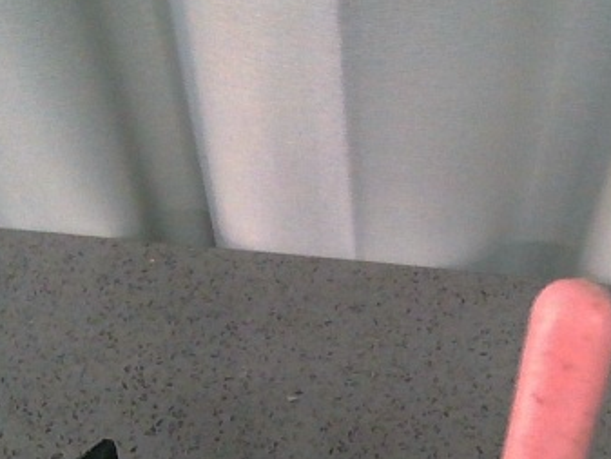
How far does the point at x=106, y=372 lie from the point of view of this shot?
(A) 0.596 m (B) 0.315 m
Answer: B
Checking: how far is the point at x=84, y=371 from my camera right now?
(A) 0.934 m (B) 0.544 m (C) 0.317 m (D) 0.184 m
Answer: C
What depth would a depth sensor at the camera report for the point at x=481, y=352?
(A) 0.610 m (B) 0.313 m
Answer: B
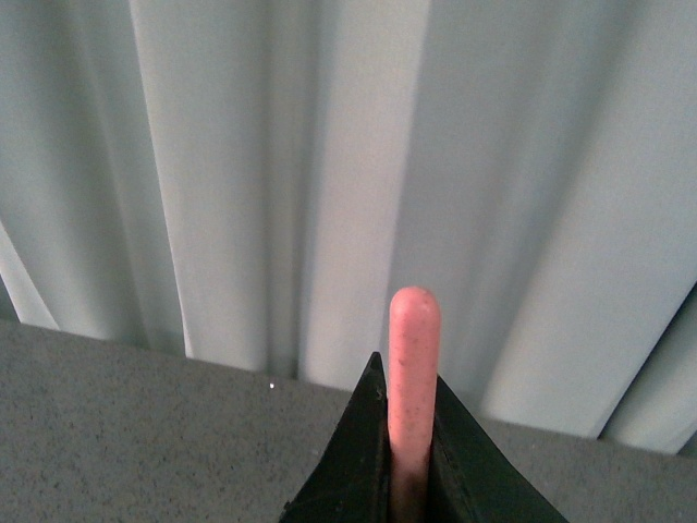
How far does the point at x=230, y=483 lie from the point of view of this shot?
(A) 0.346 m (B) 1.059 m (C) 0.605 m (D) 0.198 m
Answer: A
Checking: how far is the point at x=583, y=277 from my camera right now?
(A) 1.135 m (B) 0.609 m (C) 0.175 m (D) 0.327 m
Answer: D
What depth would a depth sensor at the camera report for the point at x=373, y=223?
(A) 0.321 m (B) 0.996 m (C) 0.565 m
Answer: A
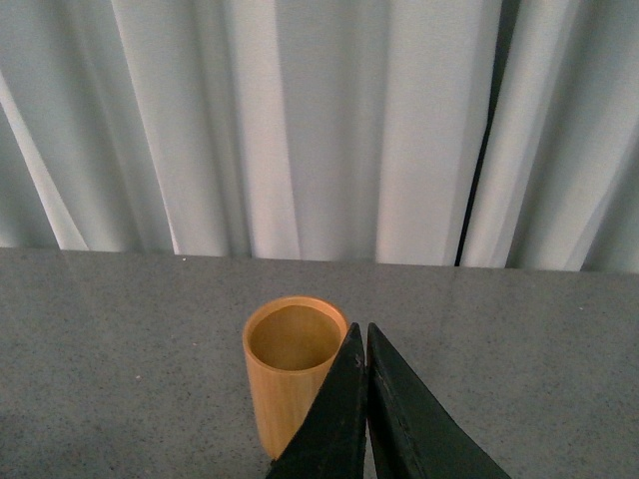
How far does the point at x=39, y=63 lie from the point of view of this shot?
(A) 0.852 m (B) 0.468 m
Answer: B
Checking: how far is the point at x=321, y=19 from my camera right now?
(A) 0.759 m (B) 0.430 m
Answer: B
What depth would a depth sensor at the camera report for the point at x=329, y=415?
(A) 0.068 m (B) 0.140 m
Answer: A
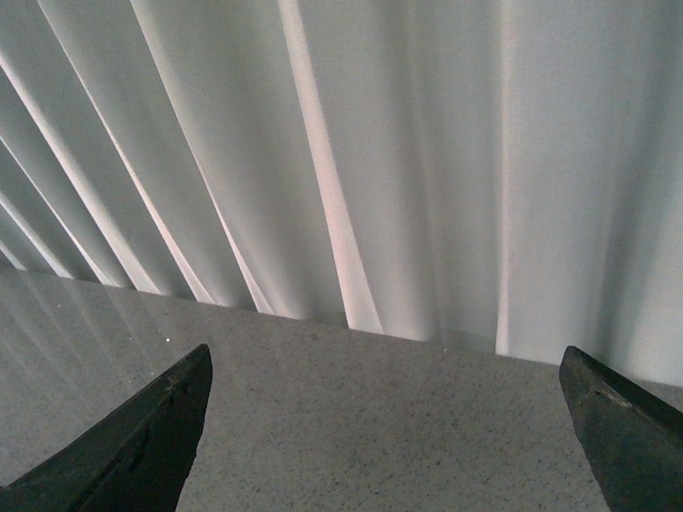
How far does the point at x=176, y=458 lie from the point of view of this shot?
(A) 0.082 m (B) 0.058 m
Answer: A
Checking: how far is the point at x=409, y=363 from my camera right now?
(A) 0.501 m (B) 0.324 m
Answer: A
What depth would a depth sensor at the camera report for the point at x=367, y=269?
(A) 0.160 m (B) 0.231 m (C) 0.480 m (D) 0.333 m
Answer: C
